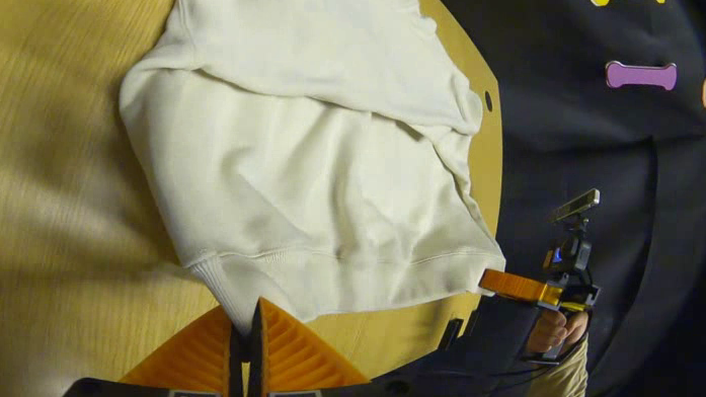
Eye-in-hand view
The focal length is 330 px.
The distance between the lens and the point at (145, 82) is 5 inches.
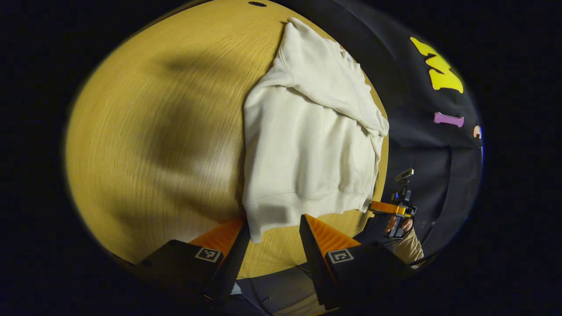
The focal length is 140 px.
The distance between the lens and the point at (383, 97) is 22 inches.
